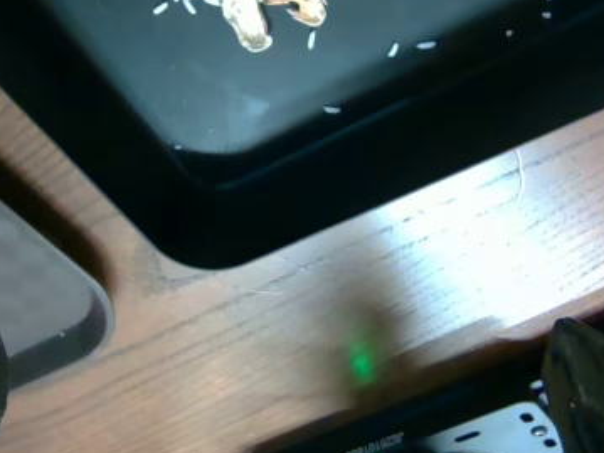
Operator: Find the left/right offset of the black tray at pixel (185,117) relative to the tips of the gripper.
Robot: Looks like 3.2 cm left.
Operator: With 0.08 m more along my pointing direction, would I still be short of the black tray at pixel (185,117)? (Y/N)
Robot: Y
